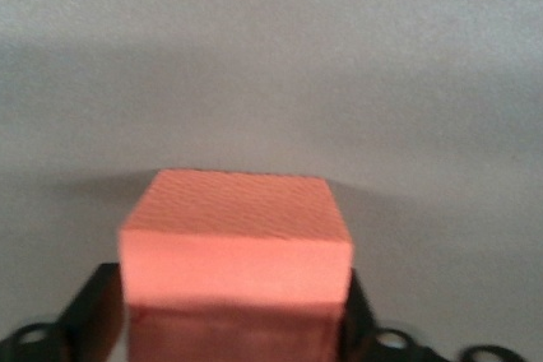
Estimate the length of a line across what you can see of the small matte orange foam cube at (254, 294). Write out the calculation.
Actual size ≈ 5.8 cm
Edges: (125, 294), (346, 294)
Apparent size = 346 − 125 = 221 px
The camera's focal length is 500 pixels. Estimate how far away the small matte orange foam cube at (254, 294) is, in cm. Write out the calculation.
Depth = focal length × actual size ÷ apparent size = 500 × 5.8 ÷ 221 = 13.1 cm
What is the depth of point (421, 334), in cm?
18.6
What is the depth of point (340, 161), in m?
0.18
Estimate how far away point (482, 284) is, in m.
0.18
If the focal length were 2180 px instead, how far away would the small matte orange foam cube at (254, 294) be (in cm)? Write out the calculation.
Depth = focal length × actual size ÷ apparent size = 2180 × 5.8 ÷ 221 = 57.2 cm
